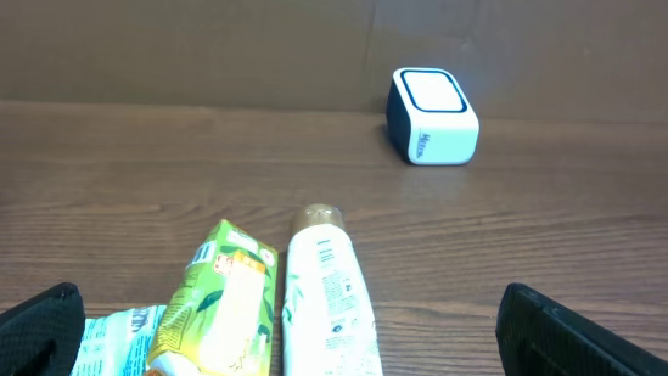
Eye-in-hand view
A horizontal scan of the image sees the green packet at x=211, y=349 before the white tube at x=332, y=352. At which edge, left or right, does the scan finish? right
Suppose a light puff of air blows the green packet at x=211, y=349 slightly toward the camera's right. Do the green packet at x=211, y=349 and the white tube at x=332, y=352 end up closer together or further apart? closer together
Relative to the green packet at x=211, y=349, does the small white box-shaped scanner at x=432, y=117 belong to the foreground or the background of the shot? the background
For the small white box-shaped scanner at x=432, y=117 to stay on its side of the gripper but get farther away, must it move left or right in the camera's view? right
